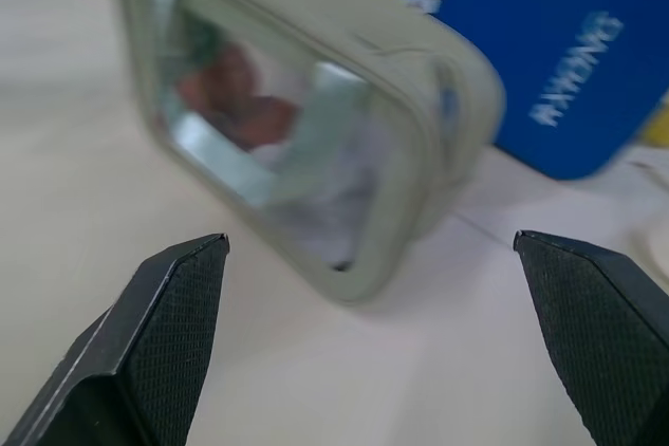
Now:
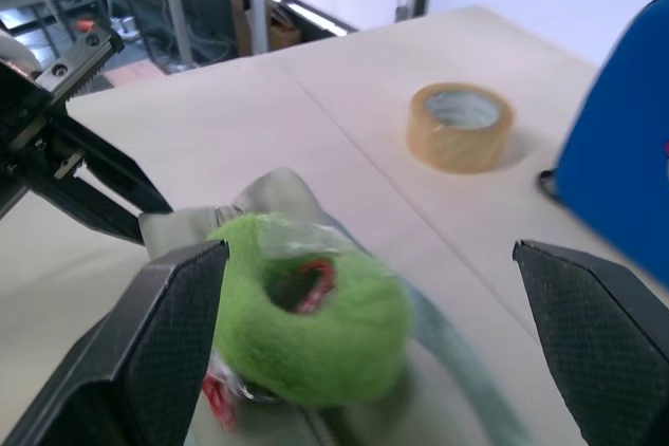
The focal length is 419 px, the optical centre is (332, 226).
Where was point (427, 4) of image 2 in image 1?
out of view
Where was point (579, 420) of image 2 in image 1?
on the gripper
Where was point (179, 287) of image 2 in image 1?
on the gripper
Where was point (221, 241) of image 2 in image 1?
on the gripper
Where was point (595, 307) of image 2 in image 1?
on the gripper
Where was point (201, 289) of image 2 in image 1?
on the gripper
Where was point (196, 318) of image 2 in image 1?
on the gripper
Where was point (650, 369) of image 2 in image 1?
on the gripper
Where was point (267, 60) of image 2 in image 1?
out of view
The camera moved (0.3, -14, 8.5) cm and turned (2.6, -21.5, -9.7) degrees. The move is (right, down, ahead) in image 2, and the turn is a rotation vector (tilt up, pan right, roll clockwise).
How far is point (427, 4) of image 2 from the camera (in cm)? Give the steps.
In image 1: out of view, so can't triangulate
Depth ≈ 111.2 cm
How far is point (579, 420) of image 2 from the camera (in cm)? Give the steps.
In image 1: it moves with the camera, so can't triangulate
Depth ≈ 7.6 cm
